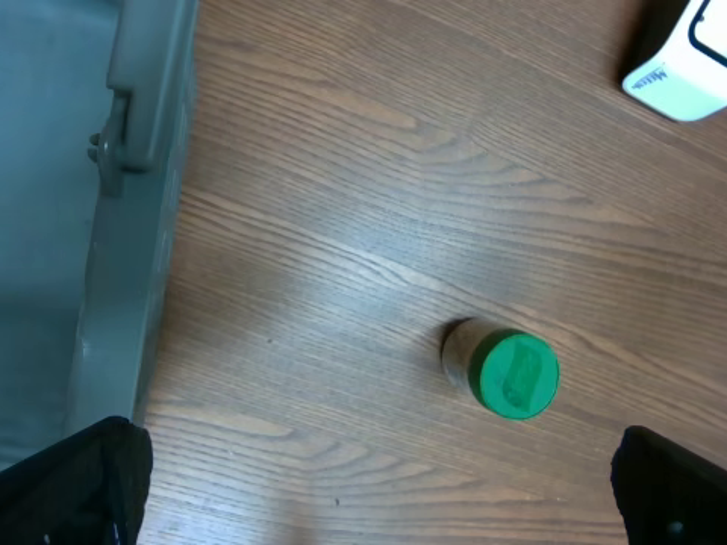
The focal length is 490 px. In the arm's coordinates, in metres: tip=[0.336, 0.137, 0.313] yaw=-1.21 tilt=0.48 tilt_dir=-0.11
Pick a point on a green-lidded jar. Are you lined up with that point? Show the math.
Green-lidded jar: pixel (502, 365)
Where the gripper would land: (287, 303)
Error right in the image ≈ 0.150 m
Error up in the image ≈ -0.041 m
Image right, in the arm's axes = (cos(yaw), sin(yaw)) = (cos(-1.21), sin(-1.21)) = (0.353, -0.936)
Image up, in the arm's axes = (-sin(yaw), cos(yaw)) = (0.936, 0.353)
Move = error right · image right + error up · image up = 0.150 · (0.353, -0.936) + (-0.041) · (0.936, 0.353) = (0.015, -0.155) m
Goal = tip + move = (0.336, 0.137) + (0.015, -0.155) = (0.351, -0.018) m
Length of the move = √(0.015² + (-0.155)²) = 0.156 m
Lined up (within 0.02 m)? 0.156 ≥ 0.02, so no
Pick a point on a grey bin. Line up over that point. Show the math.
Grey bin: pixel (34, 227)
Where the gripper would land: (287, 303)
Error right in the image ≈ -0.185 m
Error up in the image ≈ 0.058 m
Image right, in the arm's axes = (cos(yaw), sin(yaw)) = (cos(-1.21), sin(-1.21)) = (0.353, -0.936)
Image up, in the arm's axes = (-sin(yaw), cos(yaw)) = (0.936, 0.353)
Move = error right · image right + error up · image up = -0.185 · (0.353, -0.936) + 0.058 · (0.936, 0.353) = (-0.011, 0.194) m
Goal = tip + move = (0.336, 0.137) + (-0.011, 0.194) = (0.325, 0.331) m
Length of the move = √((-0.011)² + 0.194²) = 0.194 m
Lined up already (within 0.02 m)? 0.194 ≥ 0.02, so no
